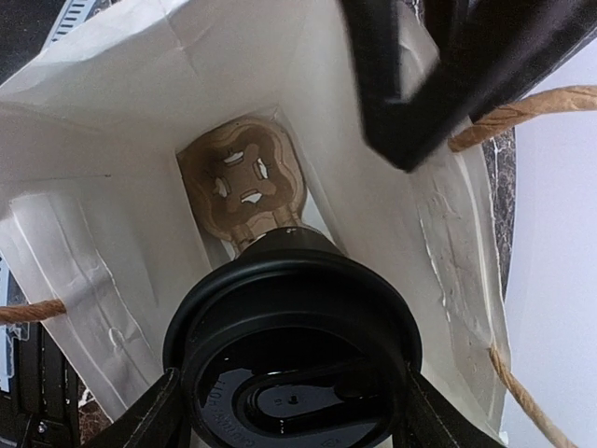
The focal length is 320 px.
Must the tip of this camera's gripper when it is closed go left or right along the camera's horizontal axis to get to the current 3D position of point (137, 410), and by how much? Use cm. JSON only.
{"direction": "left", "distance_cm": 3.7}

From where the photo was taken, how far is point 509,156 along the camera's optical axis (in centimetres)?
55.3

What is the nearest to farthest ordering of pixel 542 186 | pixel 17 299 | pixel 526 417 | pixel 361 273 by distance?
1. pixel 361 273
2. pixel 17 299
3. pixel 526 417
4. pixel 542 186

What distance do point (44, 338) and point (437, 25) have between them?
1.302ft

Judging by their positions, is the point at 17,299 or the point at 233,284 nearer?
the point at 233,284

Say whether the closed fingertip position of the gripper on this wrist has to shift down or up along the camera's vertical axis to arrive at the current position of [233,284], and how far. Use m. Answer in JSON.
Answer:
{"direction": "up", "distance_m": 0.035}

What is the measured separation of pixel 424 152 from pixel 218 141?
0.248 m

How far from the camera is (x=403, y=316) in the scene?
9.0 cm

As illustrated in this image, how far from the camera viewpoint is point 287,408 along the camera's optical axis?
0.084 meters

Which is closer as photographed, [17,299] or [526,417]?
[17,299]

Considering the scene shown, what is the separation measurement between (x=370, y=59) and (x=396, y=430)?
9.3cm

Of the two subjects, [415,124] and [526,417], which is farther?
[526,417]

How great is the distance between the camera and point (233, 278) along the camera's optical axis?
88 mm

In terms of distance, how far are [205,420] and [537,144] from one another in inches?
29.92

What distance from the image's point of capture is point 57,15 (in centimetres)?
25.4

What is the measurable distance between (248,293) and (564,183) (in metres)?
0.686

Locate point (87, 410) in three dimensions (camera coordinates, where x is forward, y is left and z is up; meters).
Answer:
(0.269, 0.229, -0.209)

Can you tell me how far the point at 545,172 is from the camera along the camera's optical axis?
51.5 cm

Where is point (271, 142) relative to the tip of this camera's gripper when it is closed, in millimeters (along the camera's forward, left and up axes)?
(203, 17, 130)

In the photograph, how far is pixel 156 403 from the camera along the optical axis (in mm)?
66

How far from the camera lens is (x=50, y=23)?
252mm

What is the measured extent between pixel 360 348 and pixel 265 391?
30 mm

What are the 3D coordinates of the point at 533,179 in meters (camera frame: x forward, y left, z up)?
(0.541, -0.519, 0.096)

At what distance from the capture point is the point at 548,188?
504 mm

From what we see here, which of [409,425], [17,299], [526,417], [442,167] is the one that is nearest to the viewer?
[409,425]

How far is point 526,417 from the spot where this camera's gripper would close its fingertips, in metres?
0.663

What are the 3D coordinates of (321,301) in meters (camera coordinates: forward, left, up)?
(0.079, -0.008, -0.019)
